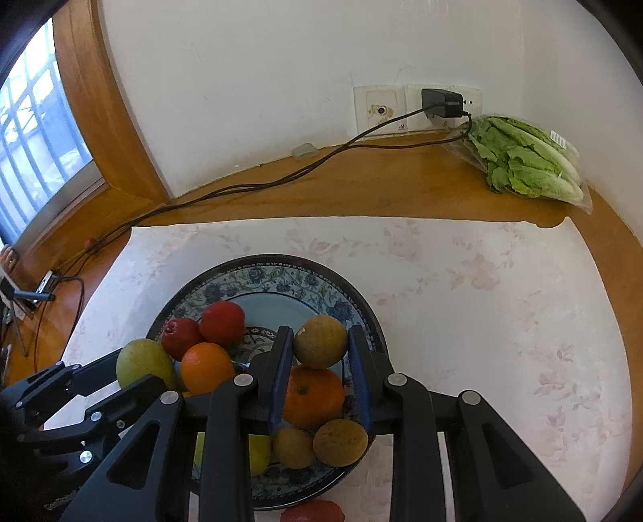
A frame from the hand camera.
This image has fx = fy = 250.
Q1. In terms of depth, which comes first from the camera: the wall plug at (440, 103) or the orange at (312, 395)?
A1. the orange

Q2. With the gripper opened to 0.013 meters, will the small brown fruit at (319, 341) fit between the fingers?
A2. nope

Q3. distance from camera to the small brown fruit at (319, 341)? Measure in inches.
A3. 4.3 inches

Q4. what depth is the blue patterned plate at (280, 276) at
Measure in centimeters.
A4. 18.4 centimeters

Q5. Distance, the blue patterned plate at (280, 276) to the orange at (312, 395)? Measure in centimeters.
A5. 9.9 centimeters

